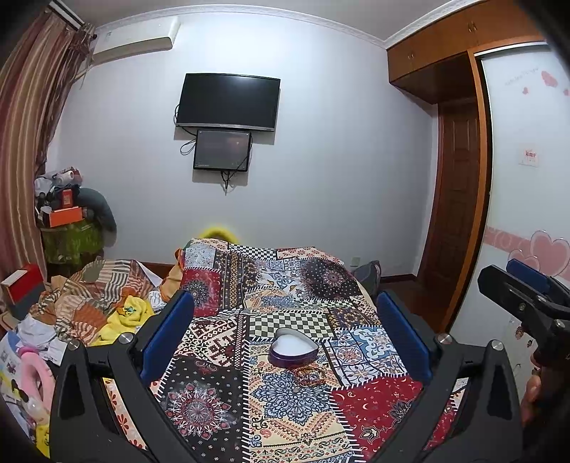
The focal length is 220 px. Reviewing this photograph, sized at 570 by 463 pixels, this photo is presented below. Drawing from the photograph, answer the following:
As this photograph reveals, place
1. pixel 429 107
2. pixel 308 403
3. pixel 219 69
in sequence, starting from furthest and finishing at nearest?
pixel 429 107
pixel 219 69
pixel 308 403

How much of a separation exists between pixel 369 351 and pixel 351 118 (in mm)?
1739

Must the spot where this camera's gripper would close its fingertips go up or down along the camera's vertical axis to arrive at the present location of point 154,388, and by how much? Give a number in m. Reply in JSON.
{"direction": "down", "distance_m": 0.225}

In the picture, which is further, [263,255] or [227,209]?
[227,209]

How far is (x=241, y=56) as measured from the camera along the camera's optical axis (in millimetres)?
1300

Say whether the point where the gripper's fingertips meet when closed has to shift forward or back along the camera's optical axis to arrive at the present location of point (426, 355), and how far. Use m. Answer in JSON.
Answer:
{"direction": "back", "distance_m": 0.071}

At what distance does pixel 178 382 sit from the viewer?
26.7 centimetres

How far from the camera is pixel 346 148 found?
1.668 metres

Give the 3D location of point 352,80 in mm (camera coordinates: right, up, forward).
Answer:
(583, 1305, 1527)

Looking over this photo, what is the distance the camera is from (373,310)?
0.754 m

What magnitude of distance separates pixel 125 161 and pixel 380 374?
1901 millimetres

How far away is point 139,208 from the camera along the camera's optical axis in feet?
4.648

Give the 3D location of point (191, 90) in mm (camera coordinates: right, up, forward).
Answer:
(-678, 1004, 1239)

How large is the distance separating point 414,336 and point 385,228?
6.790 feet

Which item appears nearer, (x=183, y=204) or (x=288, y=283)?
(x=288, y=283)

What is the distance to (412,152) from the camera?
5.943 ft

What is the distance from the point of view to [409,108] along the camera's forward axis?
5.569 ft

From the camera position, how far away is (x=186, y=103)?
49.58 inches

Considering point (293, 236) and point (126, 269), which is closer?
point (126, 269)

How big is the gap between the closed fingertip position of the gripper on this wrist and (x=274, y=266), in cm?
86.9

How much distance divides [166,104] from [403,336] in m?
1.828

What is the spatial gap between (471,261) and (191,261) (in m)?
1.441

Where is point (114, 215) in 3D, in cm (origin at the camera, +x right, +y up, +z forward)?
(-138.3, 11.5, 136.7)

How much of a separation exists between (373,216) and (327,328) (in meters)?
1.573

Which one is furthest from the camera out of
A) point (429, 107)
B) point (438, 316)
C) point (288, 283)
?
point (429, 107)

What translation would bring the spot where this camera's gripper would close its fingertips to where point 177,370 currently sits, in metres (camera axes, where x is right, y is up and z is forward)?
(-0.192, -0.215, 0.164)

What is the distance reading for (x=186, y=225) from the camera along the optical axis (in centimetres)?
154.3
